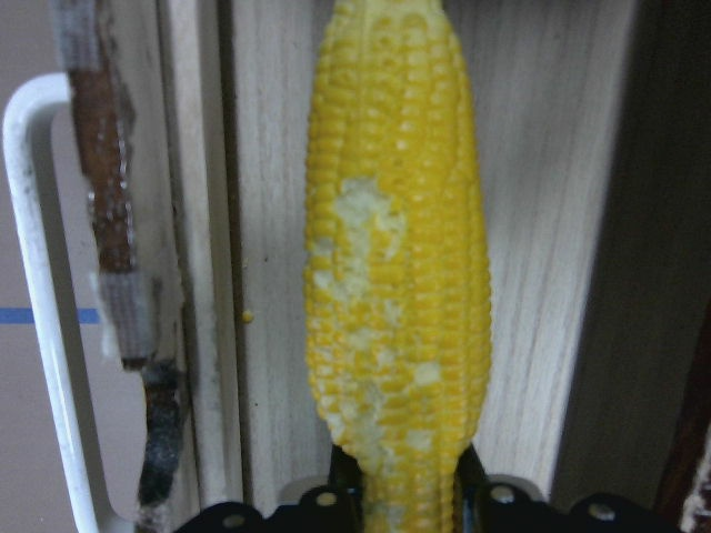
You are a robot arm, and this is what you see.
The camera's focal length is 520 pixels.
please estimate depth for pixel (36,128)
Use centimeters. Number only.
14
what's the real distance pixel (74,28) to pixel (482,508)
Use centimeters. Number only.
13
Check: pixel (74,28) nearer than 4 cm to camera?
no
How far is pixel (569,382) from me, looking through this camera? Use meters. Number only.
0.22
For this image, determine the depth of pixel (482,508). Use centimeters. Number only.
11
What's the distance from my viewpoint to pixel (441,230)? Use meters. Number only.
0.12
